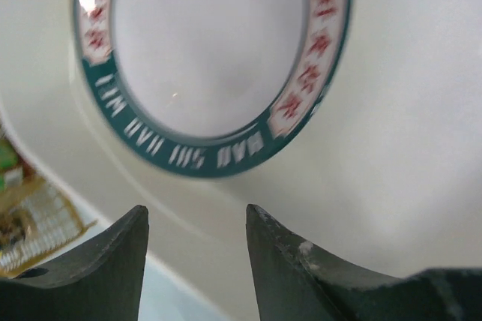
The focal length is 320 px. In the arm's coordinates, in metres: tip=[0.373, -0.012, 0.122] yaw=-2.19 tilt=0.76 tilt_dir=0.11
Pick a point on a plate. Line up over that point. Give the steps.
Plate: at (210, 66)
Going straight down, the gripper lands at: (252, 172)
Error right in the image ~ -0.044 m
Error up in the image ~ 0.060 m
Image right, in the arm's axes = (cos(yaw), sin(yaw)) = (cos(-2.19), sin(-2.19)) = (-0.580, -0.814)
Image up, in the arm's axes = (-sin(yaw), cos(yaw)) = (0.814, -0.580)
Move = error right * image right + error up * image up = -0.044 * (-0.580, -0.814) + 0.060 * (0.814, -0.580) = (0.074, 0.001) m
Goal = tip + move = (0.373, -0.012) + (0.074, 0.001) = (0.447, -0.011) m
Length of the move = sqrt(0.074**2 + 0.001**2) = 0.074 m
Already lined up (within 0.02 m)? 0.074 >= 0.02, so no
